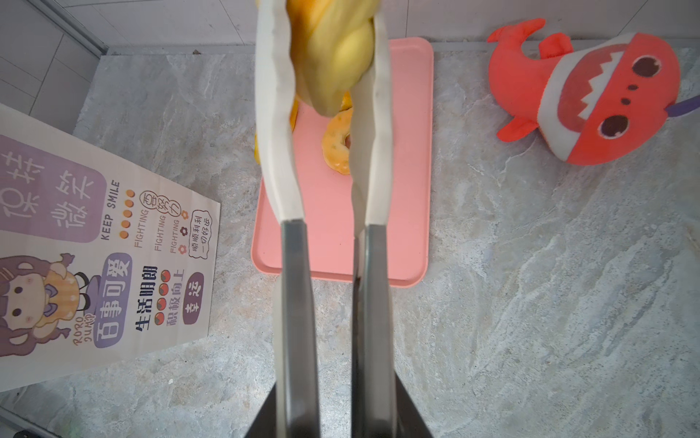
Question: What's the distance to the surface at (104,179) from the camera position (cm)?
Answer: In this image, the depth of the surface at (104,179) is roughly 26.8 cm.

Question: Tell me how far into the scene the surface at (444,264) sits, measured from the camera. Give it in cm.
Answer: The camera is separated from the surface at (444,264) by 34.3 cm.

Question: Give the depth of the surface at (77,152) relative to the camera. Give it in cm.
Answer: The surface at (77,152) sits 24.6 cm from the camera.

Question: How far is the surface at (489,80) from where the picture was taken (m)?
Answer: Relative to the camera, the surface at (489,80) sits at a depth of 0.360 m.

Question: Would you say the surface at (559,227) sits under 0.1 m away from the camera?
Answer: No

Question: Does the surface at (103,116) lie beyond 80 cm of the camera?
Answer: No

